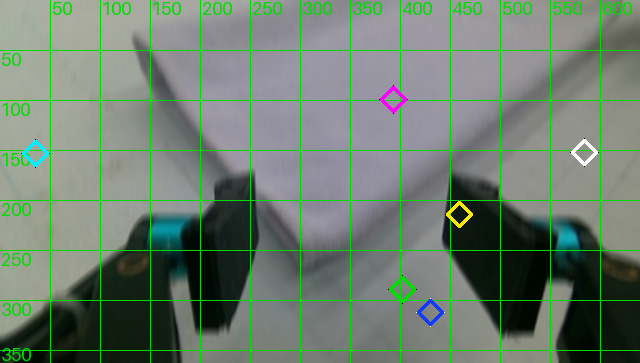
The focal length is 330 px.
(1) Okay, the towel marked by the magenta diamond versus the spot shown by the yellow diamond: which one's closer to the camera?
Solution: the spot shown by the yellow diamond
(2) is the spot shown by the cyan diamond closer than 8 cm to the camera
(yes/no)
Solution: no
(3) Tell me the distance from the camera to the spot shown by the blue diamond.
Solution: 13.8 cm
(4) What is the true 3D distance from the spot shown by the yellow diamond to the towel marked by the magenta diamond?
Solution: 12.5 cm
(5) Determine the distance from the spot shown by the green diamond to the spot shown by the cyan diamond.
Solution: 20.5 cm
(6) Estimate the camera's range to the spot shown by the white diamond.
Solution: 20.8 cm
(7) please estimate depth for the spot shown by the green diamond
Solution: 14.4 cm
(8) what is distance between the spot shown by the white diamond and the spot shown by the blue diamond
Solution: 16.0 cm
